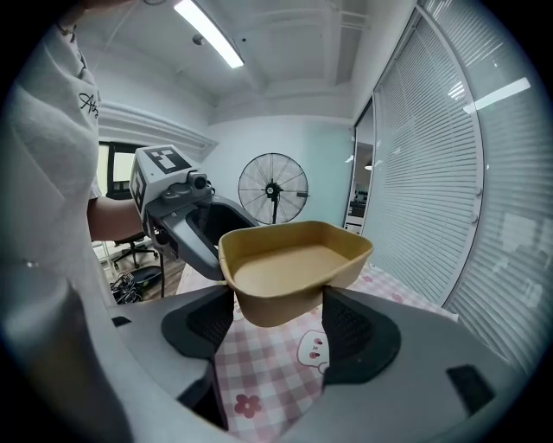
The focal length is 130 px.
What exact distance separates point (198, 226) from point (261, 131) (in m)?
2.657

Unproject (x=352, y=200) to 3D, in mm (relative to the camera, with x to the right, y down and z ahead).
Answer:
(1307, -376, 2080)

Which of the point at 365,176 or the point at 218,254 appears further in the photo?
the point at 365,176

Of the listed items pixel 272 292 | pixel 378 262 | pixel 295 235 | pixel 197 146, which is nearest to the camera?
pixel 272 292

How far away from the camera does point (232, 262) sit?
0.125 meters

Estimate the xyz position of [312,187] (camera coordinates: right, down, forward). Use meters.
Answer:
(0.591, -0.594, 2.165)

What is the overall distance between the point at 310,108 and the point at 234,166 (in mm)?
1831

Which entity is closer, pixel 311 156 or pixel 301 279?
pixel 301 279

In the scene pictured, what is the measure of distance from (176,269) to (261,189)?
1.556 m

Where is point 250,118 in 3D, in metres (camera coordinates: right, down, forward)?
(-0.557, -2.061, 2.191)

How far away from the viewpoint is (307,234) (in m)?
0.156

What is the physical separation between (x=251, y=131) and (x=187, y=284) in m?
2.748

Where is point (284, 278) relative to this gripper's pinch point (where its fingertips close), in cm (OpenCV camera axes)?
(1.3, -0.1, 0.7)

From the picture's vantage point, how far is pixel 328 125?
1876 mm

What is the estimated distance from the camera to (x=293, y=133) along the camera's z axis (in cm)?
205.1

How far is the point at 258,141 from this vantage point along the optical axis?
2.237 metres

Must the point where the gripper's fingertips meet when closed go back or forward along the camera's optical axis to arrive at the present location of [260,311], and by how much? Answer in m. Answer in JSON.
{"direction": "back", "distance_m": 0.027}

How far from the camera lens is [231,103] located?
2.229 m

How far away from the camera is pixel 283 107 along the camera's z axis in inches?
78.66

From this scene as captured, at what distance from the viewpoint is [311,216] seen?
2.288 m

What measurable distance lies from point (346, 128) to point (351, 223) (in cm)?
170.3

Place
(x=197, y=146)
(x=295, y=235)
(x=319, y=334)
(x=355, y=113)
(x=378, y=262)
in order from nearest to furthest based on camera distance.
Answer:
(x=295, y=235), (x=319, y=334), (x=378, y=262), (x=355, y=113), (x=197, y=146)

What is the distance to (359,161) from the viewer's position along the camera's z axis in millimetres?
1907

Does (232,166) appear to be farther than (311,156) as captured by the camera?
Yes

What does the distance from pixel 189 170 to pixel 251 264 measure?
15.0 cm

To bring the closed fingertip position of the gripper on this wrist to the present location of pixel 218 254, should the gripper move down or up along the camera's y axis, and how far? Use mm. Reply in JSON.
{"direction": "up", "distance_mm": 21}

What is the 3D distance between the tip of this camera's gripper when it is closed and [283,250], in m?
0.046
